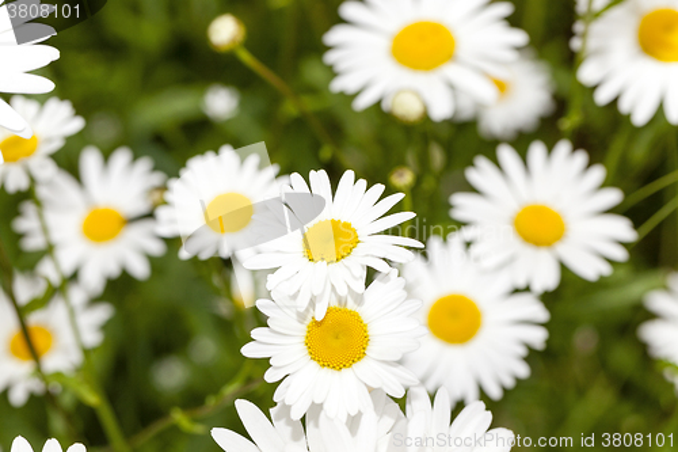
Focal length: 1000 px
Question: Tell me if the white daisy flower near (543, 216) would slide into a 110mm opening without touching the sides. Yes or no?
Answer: yes

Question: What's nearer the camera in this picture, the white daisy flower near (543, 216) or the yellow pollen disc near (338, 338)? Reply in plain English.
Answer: Weighing the white daisy flower near (543, 216) against the yellow pollen disc near (338, 338) for camera distance, the nearer is the yellow pollen disc.

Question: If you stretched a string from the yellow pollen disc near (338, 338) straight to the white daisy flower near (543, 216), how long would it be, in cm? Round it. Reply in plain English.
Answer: The estimated distance from the white daisy flower near (543, 216) to the yellow pollen disc near (338, 338) is 11cm.

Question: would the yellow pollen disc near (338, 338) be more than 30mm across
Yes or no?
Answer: no

